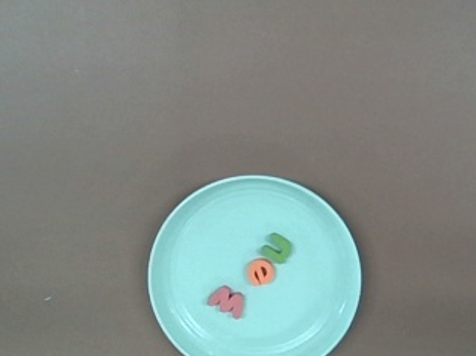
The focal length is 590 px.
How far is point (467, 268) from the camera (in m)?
0.57
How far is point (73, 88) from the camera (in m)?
0.55
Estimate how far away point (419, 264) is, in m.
0.57
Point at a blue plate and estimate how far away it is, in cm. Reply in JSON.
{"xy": [297, 317], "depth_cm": 57.2}
